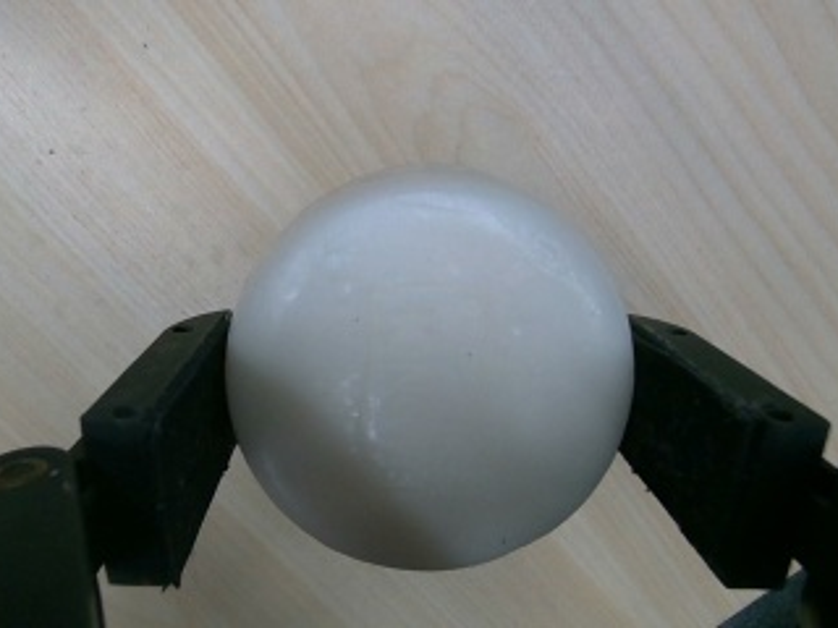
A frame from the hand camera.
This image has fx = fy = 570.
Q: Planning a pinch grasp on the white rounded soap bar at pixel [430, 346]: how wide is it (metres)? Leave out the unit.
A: 0.057
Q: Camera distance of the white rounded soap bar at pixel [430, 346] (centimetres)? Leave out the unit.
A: 7.3
